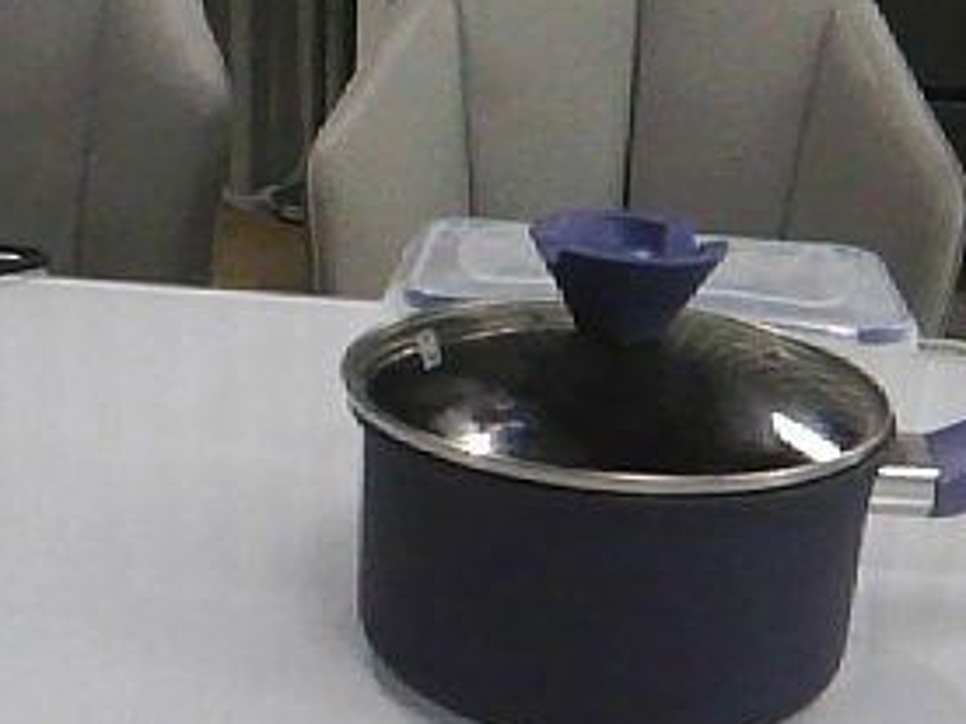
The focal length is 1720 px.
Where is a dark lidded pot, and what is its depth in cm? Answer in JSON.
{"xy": [621, 526], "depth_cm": 47.3}
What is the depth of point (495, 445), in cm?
48.9
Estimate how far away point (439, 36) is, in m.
1.338
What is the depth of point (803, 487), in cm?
48.5
